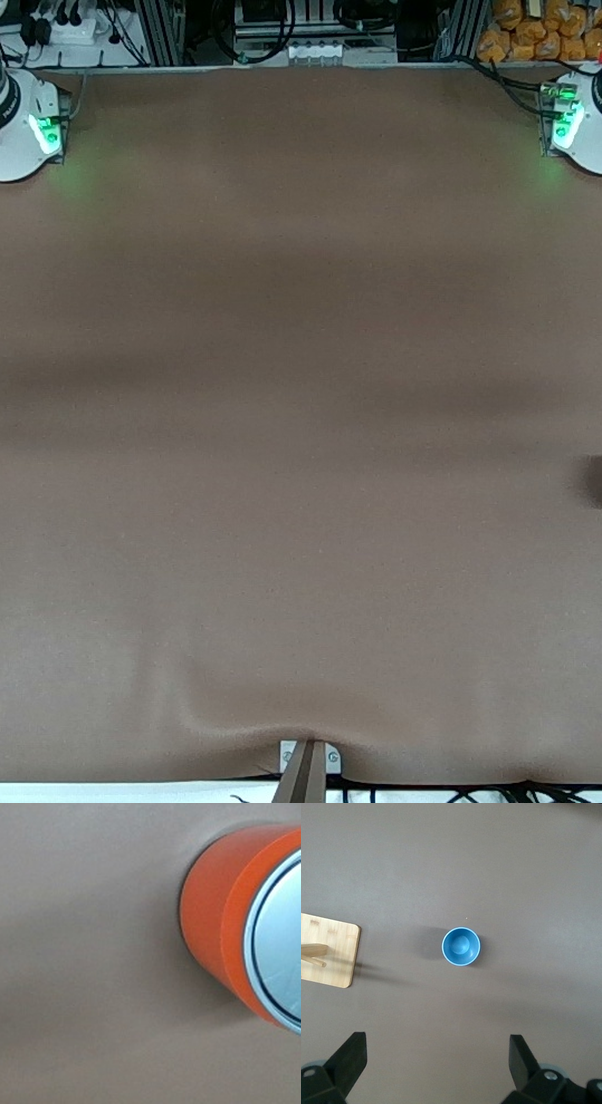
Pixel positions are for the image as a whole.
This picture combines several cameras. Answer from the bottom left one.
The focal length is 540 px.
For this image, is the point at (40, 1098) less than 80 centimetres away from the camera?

yes

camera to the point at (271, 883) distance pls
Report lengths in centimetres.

Close to 42.9 centimetres.

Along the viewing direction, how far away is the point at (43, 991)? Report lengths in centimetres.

It's about 59.9 centimetres away.

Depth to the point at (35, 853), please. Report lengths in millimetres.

Somewhere near 564 millimetres.

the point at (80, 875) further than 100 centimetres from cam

no

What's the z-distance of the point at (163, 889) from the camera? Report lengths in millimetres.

Roughly 594 millimetres from the viewpoint.

